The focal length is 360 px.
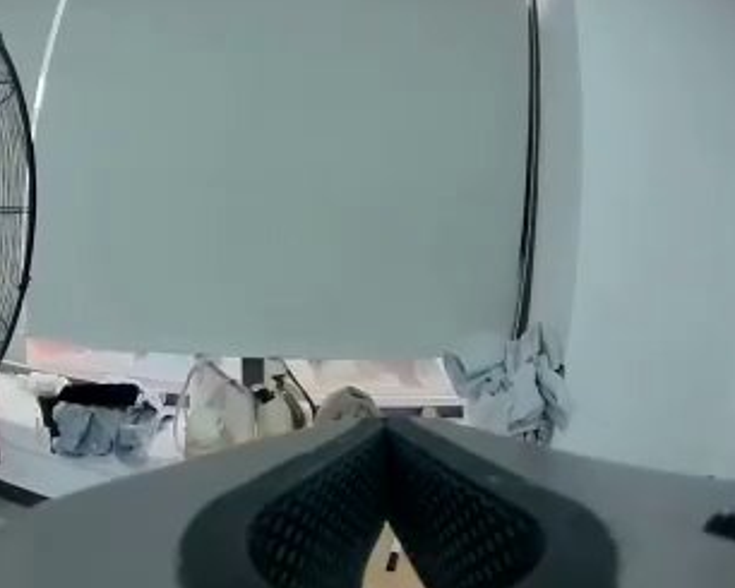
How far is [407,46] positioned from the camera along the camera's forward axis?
3.257ft

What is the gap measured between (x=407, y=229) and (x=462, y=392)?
0.523 m

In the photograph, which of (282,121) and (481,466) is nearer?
(481,466)

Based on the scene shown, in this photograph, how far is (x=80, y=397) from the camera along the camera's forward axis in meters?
0.915

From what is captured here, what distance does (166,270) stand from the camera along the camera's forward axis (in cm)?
103.6

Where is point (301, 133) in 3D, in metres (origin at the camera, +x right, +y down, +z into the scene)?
(-0.203, -0.482, 1.012)

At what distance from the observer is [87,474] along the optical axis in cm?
87.8

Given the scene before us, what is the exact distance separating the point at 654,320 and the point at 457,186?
0.779 m

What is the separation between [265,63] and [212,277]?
0.681 meters

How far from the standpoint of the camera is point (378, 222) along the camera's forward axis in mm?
1098

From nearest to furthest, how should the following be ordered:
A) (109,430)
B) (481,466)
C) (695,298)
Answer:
(481,466) → (109,430) → (695,298)

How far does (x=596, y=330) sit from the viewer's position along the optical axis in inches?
37.60

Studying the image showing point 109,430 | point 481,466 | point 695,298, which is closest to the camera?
point 481,466

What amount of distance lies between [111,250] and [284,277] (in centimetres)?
56.1

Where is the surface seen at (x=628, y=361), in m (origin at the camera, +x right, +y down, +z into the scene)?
(0.809, 0.232, 0.991)

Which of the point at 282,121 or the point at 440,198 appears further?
the point at 440,198

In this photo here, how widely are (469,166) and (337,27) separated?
625mm

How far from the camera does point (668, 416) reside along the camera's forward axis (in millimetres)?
1065

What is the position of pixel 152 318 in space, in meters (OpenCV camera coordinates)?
(-0.673, 0.089, 1.056)

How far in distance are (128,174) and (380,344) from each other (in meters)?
0.965

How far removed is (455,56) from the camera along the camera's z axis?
40.02 inches

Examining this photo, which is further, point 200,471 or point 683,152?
point 683,152

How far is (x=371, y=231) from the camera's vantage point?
1100mm
